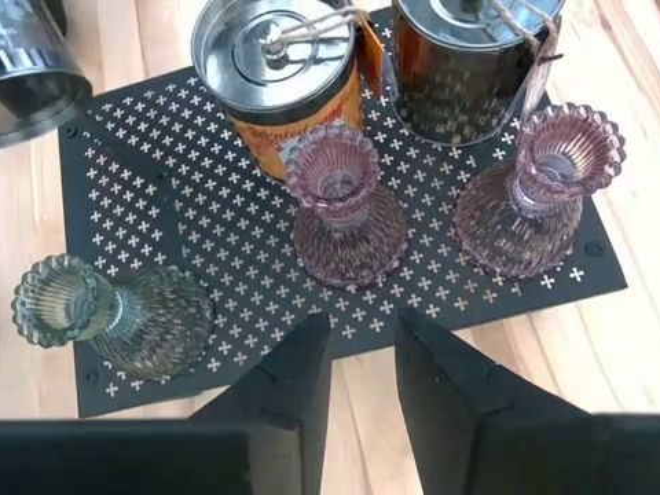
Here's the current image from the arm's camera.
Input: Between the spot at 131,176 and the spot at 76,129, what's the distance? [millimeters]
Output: Looks like 59 mm.
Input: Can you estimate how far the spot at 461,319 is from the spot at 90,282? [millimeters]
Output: Around 185 mm.
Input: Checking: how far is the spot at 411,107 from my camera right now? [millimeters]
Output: About 252 mm from the camera.
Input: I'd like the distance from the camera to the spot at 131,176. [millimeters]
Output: Close to 295 mm.
